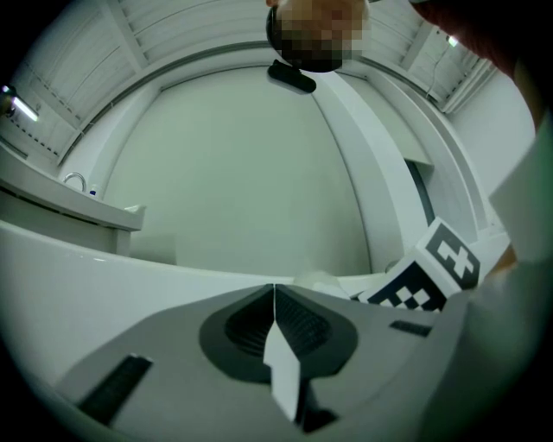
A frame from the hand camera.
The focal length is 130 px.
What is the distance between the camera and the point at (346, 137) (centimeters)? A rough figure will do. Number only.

56

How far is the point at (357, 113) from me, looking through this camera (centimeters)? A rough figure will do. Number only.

48

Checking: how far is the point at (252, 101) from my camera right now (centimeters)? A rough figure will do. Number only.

61

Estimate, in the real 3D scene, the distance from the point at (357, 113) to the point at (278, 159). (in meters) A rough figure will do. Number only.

0.48

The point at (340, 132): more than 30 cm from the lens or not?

Yes

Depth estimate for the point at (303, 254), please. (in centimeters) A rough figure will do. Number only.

47

